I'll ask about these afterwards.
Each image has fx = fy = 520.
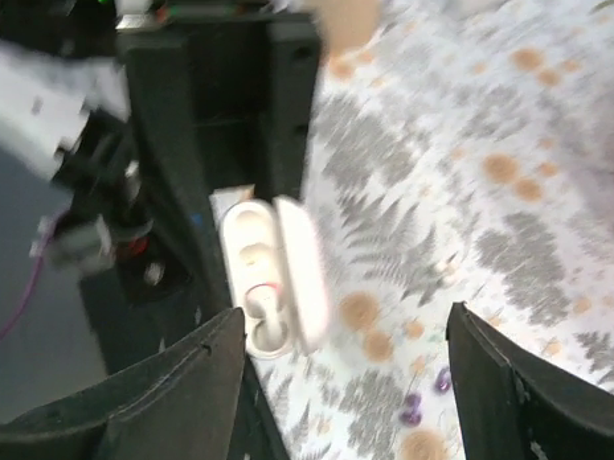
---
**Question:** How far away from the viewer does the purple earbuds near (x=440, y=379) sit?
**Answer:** approximately 475 mm

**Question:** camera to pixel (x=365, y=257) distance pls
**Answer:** approximately 546 mm

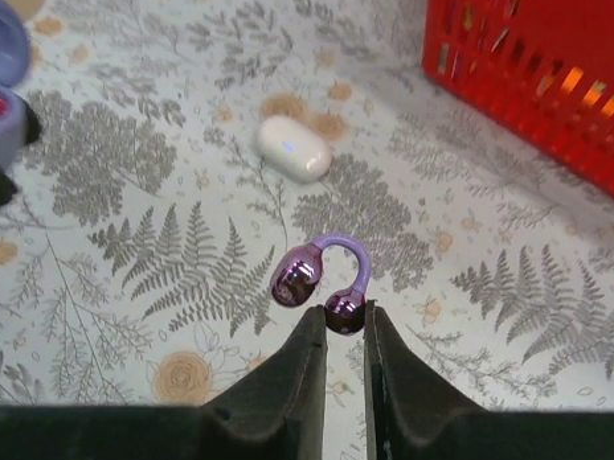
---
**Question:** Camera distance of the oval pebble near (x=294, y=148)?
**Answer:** approximately 423 mm

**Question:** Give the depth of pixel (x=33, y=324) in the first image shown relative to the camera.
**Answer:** approximately 545 mm

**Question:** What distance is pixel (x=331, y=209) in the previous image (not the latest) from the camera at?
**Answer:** approximately 578 mm

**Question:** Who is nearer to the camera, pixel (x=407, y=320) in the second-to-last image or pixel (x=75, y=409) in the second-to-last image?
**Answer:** pixel (x=75, y=409) in the second-to-last image

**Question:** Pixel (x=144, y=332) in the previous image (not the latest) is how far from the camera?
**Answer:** approximately 528 mm

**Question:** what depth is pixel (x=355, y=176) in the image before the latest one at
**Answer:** approximately 597 mm

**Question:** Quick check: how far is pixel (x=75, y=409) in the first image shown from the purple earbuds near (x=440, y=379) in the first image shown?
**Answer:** approximately 442 mm

